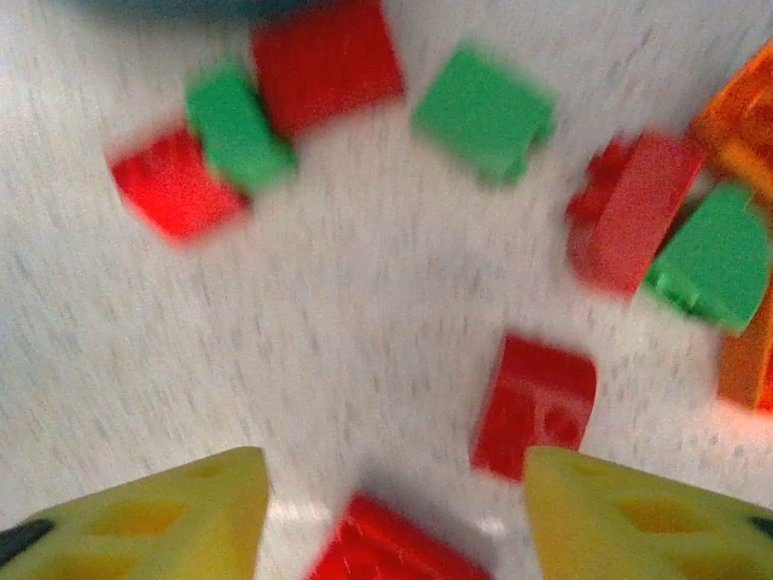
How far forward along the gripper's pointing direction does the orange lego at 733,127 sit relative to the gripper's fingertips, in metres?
Roughly 0.081 m.
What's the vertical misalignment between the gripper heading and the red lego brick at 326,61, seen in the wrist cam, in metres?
0.073 m up relative to the gripper axis.
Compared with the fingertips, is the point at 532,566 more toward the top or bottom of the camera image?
The point at 532,566 is closer to the bottom edge than the fingertips.
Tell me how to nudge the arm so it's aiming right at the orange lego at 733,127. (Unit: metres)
0.103 m to the right and 0.055 m up to line up with the orange lego at 733,127.
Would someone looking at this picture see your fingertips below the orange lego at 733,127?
Yes.
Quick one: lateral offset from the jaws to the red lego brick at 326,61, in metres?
Should be 0.022 m to the left.
